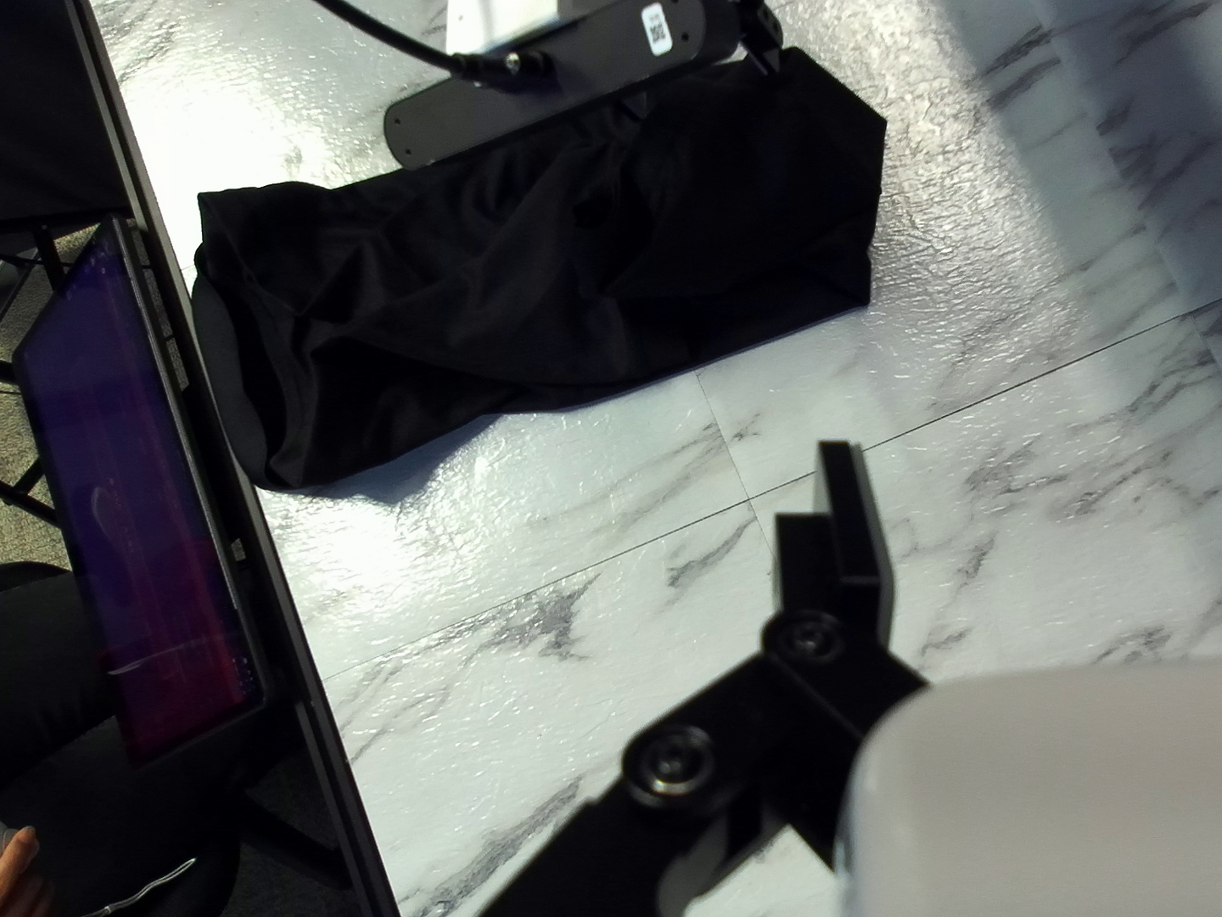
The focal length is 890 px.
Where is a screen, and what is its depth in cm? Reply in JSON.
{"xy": [131, 510], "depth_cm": 61.6}
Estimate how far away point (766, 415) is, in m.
0.585
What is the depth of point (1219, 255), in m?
0.573
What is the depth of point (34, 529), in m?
1.386
